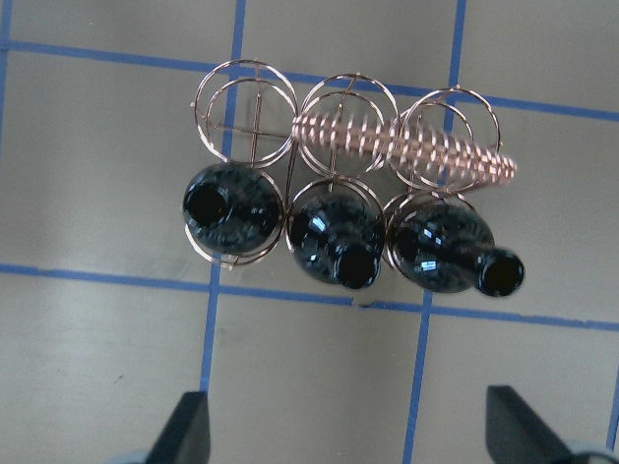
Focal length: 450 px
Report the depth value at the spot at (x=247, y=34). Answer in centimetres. Depth: 48.2 cm.
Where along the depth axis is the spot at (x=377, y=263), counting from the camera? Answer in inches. Roughly 9.9 in from the viewpoint.
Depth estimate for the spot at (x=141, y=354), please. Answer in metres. That's 0.504 m.
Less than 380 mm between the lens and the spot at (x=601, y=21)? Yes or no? no
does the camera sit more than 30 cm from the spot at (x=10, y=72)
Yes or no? yes
